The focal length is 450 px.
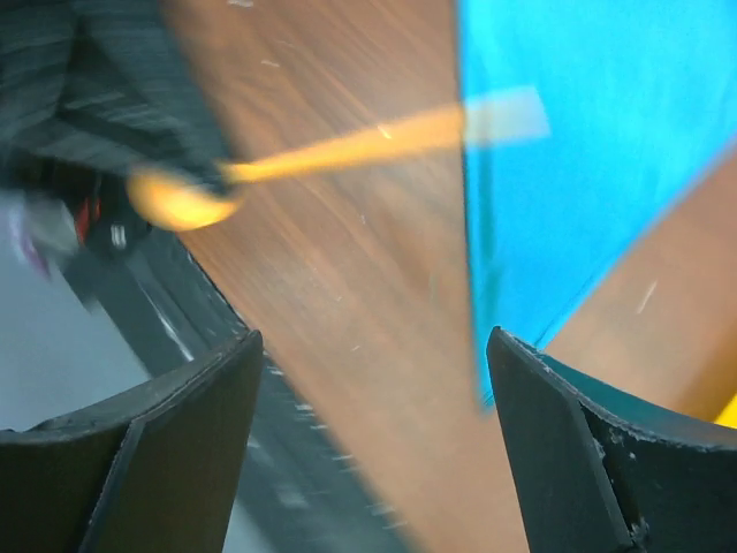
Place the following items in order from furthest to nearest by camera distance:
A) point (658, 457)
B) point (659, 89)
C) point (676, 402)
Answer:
point (659, 89) → point (676, 402) → point (658, 457)

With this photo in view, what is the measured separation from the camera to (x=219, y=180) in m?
0.205

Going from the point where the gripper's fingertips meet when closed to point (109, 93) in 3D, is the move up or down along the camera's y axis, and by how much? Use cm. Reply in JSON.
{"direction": "up", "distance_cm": 9.3}

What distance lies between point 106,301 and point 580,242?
47.6 centimetres

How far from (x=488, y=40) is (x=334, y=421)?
0.379m

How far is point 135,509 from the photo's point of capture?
0.072 metres

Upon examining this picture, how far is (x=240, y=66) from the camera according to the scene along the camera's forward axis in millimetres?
481

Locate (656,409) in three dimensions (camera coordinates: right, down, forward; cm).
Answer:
(5.3, 2.4, 8.6)

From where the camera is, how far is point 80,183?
46.5 cm

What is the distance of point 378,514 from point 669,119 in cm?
41.8

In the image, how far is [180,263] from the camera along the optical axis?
0.469 meters

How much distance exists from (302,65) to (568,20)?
256mm

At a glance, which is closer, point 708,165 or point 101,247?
point 708,165

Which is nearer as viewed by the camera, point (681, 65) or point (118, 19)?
point (118, 19)

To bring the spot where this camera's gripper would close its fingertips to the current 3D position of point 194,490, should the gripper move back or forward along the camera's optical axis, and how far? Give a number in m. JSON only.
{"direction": "back", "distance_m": 0.055}

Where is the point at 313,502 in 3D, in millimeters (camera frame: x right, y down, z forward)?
(-58, 198, 407)

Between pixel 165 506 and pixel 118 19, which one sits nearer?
pixel 165 506

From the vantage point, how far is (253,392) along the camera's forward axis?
140 millimetres

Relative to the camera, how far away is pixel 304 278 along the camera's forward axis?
0.437 meters

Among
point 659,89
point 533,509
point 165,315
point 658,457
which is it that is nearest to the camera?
point 658,457

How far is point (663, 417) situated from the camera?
79 mm

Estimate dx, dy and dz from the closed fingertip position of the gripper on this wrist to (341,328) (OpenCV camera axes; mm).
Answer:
(-32, 24, 274)

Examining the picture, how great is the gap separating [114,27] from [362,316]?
11.63 inches

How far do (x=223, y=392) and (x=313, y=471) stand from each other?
33.4cm

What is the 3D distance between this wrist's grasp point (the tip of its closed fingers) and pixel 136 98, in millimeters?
134

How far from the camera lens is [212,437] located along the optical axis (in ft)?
0.343

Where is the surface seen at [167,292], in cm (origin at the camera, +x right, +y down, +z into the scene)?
(-21.7, 0.9, 46.7)
